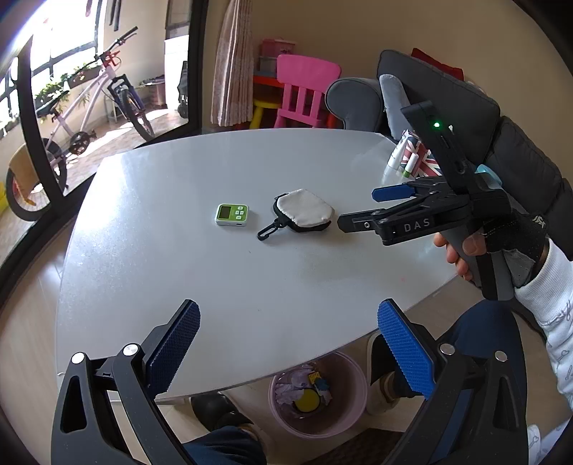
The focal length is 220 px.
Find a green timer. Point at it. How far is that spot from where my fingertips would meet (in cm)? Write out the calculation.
Where the fingertips would meet: pixel (289, 300), depth ≈ 13.1 cm
Green timer: pixel (229, 214), depth ≈ 30.5 cm
Ahead = object depth - fingertip depth = 30.5 - 13.1 = 17.4 cm
Right of the fingertips ≈ -8.6 cm
Down from the fingertips ≈ -7.6 cm
Total distance = sqrt(ahead^2 + right^2 + down^2) = sqrt(17.4^2 + (-8.6)^2 + (-7.6)^2) = 20.8 cm
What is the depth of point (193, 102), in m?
1.193
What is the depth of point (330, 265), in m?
0.284
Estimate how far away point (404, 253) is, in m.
0.319
